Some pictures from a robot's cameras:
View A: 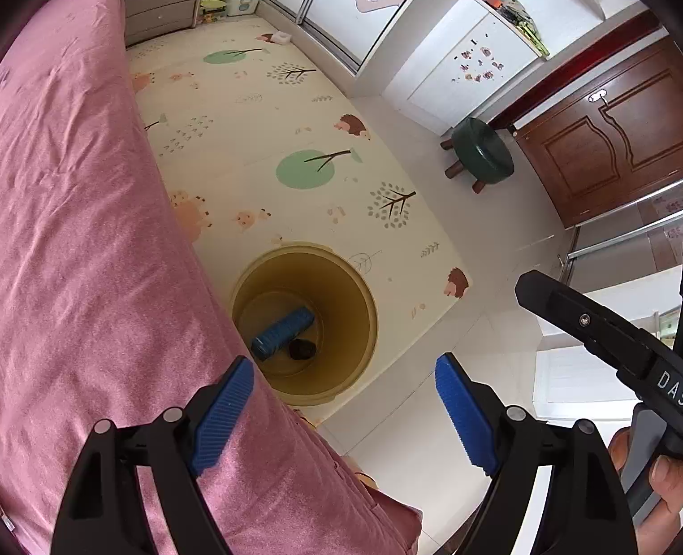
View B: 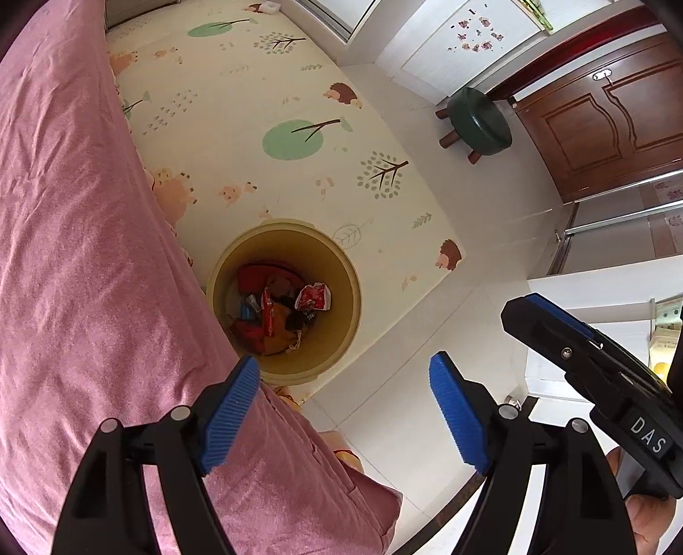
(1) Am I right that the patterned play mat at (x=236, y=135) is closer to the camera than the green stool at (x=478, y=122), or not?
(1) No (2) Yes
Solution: (2)
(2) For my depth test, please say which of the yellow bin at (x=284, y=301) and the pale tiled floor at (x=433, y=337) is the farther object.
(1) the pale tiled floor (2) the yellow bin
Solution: (1)
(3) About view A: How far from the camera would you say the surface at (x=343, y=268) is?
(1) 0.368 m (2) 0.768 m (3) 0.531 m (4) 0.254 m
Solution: (3)
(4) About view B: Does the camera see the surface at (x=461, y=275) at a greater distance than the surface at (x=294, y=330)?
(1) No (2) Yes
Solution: (2)
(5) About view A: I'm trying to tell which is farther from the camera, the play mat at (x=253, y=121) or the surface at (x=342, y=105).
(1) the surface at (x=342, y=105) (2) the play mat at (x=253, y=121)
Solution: (1)
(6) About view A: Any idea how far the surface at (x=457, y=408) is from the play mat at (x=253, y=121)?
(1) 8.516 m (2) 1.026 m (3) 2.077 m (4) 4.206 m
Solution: (2)
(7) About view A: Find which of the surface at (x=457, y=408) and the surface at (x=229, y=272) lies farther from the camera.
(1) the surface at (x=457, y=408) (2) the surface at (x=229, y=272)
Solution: (2)
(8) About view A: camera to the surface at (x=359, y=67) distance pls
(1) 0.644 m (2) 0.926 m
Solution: (2)
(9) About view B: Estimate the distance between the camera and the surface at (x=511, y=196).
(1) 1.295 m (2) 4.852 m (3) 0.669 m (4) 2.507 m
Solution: (1)
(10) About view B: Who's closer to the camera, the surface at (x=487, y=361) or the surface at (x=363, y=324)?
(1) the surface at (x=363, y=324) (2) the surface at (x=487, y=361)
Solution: (1)
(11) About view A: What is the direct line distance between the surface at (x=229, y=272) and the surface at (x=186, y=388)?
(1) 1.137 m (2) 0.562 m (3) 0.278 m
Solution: (2)
